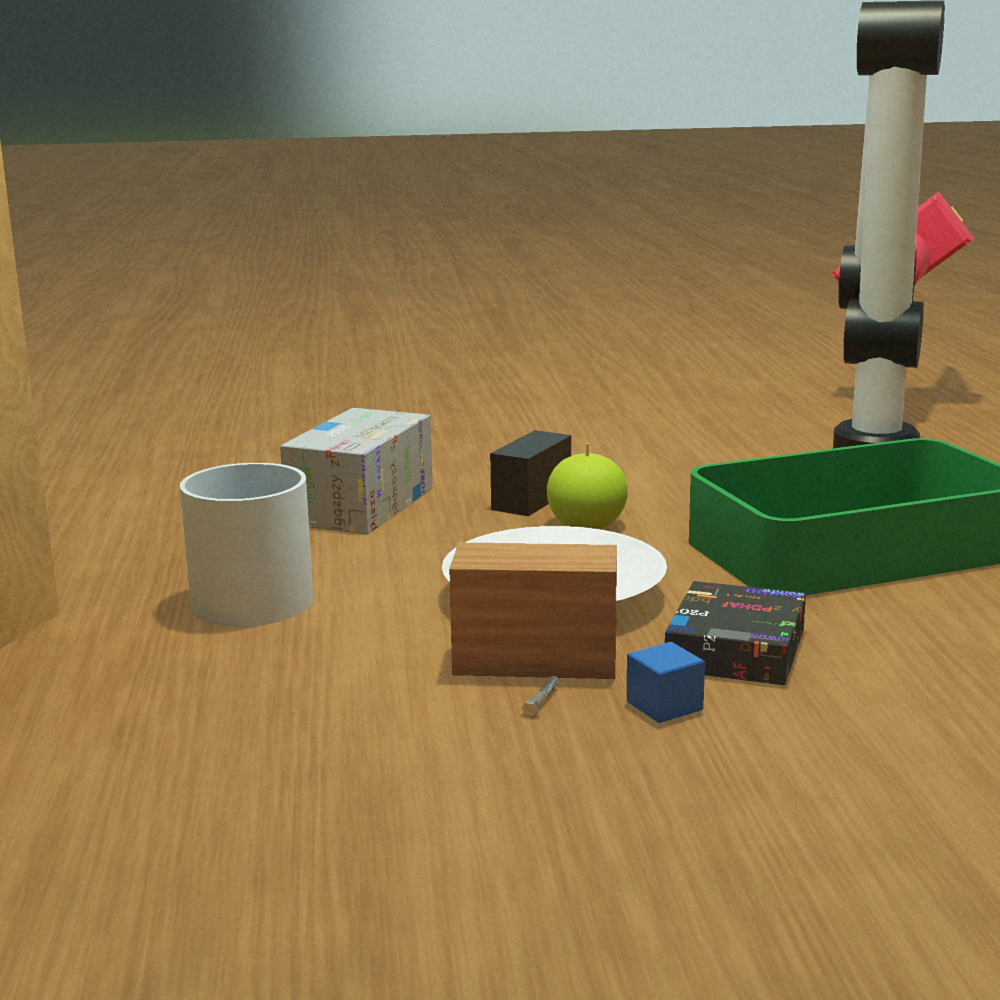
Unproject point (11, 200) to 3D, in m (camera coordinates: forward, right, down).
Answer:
(3.389, -1.178, -0.722)

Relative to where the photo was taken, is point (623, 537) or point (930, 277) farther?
point (930, 277)

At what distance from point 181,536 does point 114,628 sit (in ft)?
0.585

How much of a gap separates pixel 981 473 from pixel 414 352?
0.814 metres

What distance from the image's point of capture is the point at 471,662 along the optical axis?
0.854 metres

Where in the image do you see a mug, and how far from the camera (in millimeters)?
[247, 543], 916 millimeters

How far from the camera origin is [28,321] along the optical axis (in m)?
1.946

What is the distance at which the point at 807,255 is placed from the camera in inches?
94.14

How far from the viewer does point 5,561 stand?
90.2cm

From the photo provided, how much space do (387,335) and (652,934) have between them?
129.1 centimetres

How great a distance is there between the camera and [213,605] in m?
0.934

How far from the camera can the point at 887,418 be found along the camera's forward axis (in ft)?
3.994

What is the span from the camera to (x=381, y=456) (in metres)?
1.108

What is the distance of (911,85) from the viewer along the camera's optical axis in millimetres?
1100

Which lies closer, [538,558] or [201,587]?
[538,558]

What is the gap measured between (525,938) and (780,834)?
0.149 m

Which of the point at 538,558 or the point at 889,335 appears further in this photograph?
the point at 889,335

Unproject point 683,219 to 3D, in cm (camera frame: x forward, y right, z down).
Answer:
(286.1, 37.3, -57.1)

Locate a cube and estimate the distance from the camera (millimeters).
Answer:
(665, 682), 788 millimeters
